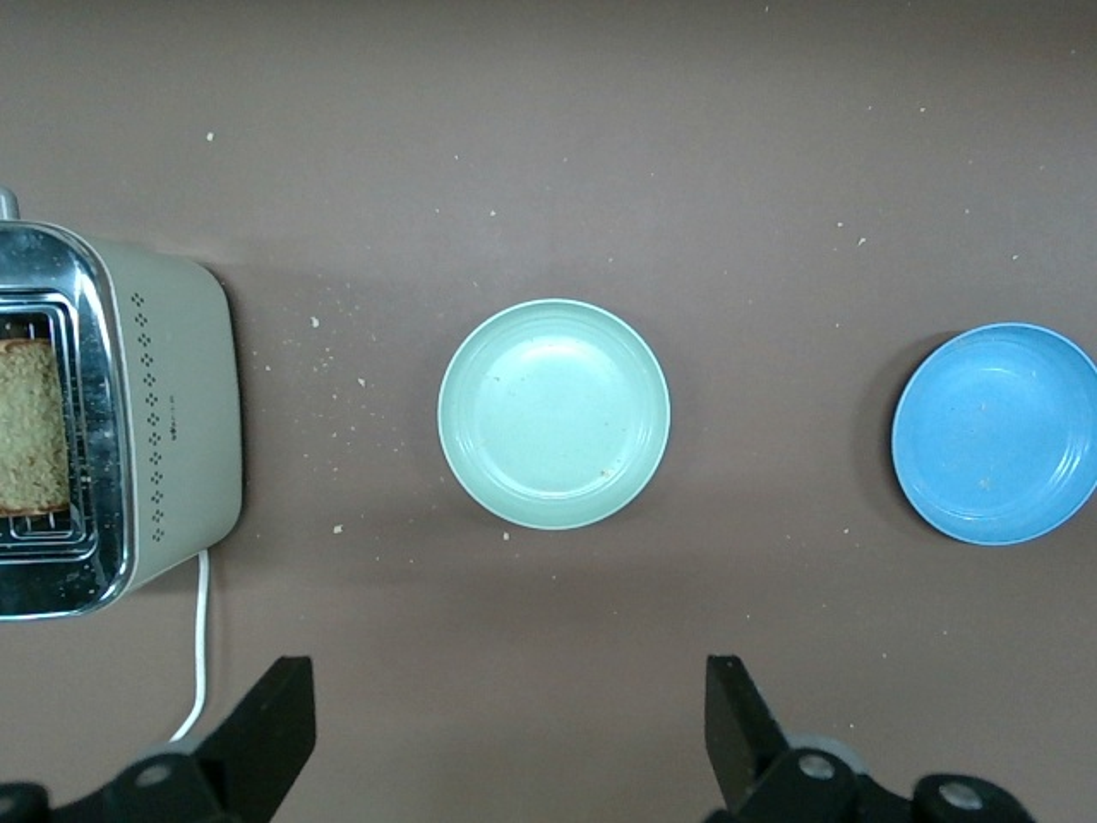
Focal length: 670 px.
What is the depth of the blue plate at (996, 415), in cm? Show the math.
True span ≈ 19.4 cm
Edge pixels: (994, 324), (994, 544)
Span in the image = 544 - 324 = 220 px
Distance = focal length * true span / span in the image = 670 * 19.4 / 220 = 59.1 cm
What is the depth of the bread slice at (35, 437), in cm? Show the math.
True span ≈ 10.7 cm
Edge pixels: (35, 340), (35, 515)
Span in the image = 515 - 340 = 175 px
Distance = focal length * true span / span in the image = 670 * 10.7 / 175 = 41.0 cm
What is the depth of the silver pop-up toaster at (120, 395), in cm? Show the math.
True span ≈ 22.8 cm
Edge pixels: (120, 244), (120, 594)
Span in the image = 594 - 244 = 350 px
Distance = focal length * true span / span in the image = 670 * 22.8 / 350 = 43.6 cm
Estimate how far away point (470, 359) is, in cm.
57.0
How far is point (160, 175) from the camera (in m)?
0.561
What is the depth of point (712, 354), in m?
0.587
